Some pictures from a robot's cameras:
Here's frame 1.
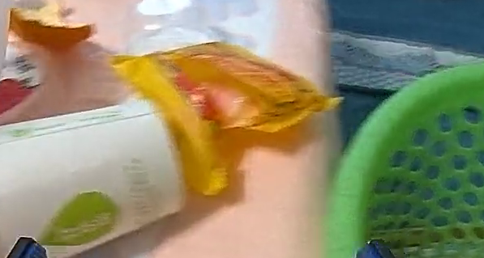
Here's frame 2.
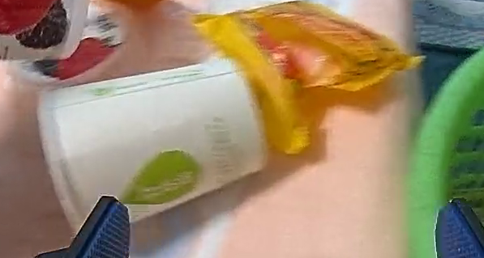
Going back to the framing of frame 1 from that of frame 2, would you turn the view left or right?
right
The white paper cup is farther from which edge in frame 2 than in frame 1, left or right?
left
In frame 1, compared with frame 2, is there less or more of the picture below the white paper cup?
less
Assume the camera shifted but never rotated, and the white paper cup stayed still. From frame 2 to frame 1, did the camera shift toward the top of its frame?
yes
